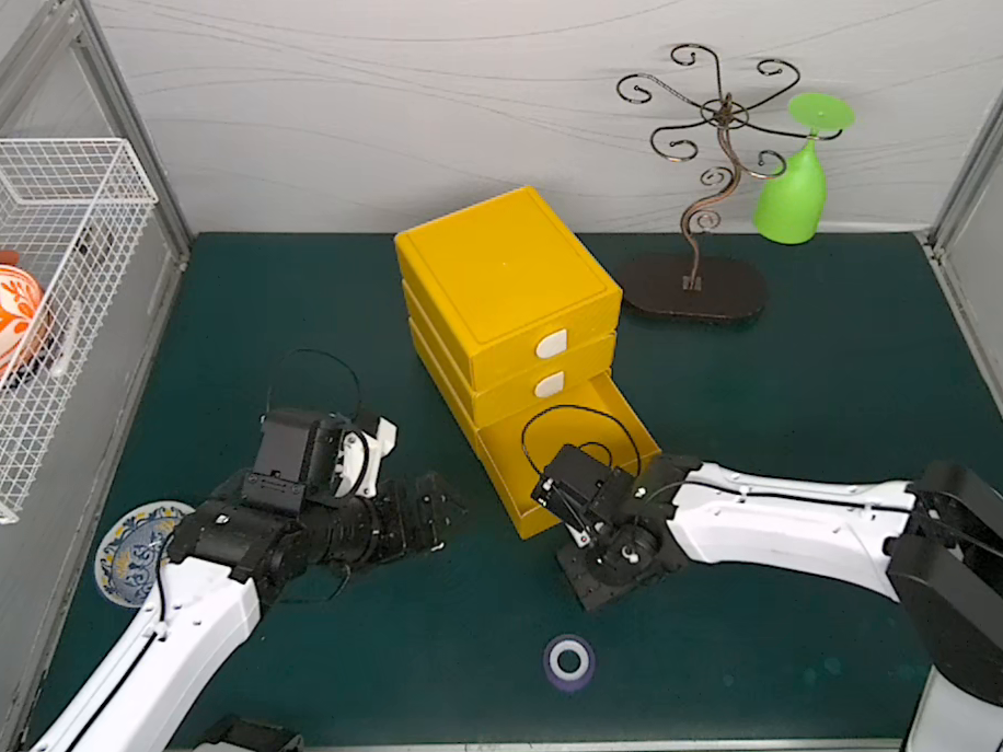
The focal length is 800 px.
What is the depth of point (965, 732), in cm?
57.1
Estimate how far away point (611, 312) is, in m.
0.90
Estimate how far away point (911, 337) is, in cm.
112.8
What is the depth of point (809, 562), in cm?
54.0
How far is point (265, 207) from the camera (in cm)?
122.4
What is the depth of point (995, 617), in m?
0.47
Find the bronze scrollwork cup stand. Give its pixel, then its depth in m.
(686, 287), 1.158 m
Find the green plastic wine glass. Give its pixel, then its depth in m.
(788, 206), 0.976 m
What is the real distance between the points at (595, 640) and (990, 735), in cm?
39.1
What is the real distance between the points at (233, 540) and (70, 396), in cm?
23.0
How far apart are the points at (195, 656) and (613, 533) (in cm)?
32.0
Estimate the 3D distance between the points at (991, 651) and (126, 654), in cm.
51.0
